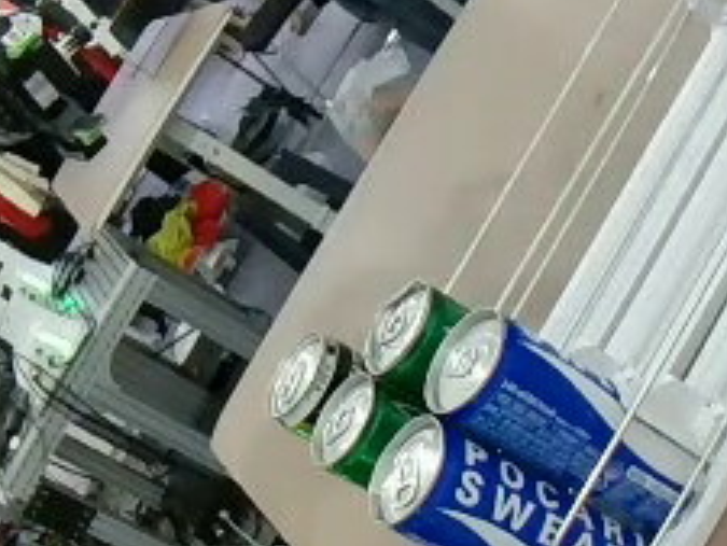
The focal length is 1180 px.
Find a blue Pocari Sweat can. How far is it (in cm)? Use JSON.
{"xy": [502, 386], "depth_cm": 48.4}
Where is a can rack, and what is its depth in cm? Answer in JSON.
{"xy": [702, 289], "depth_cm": 61.9}
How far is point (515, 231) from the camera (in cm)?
84.0
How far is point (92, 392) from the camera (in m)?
2.50
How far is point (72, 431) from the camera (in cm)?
290.8
